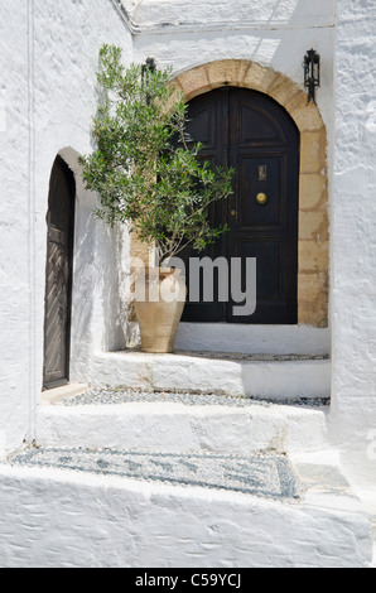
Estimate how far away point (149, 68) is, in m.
5.566
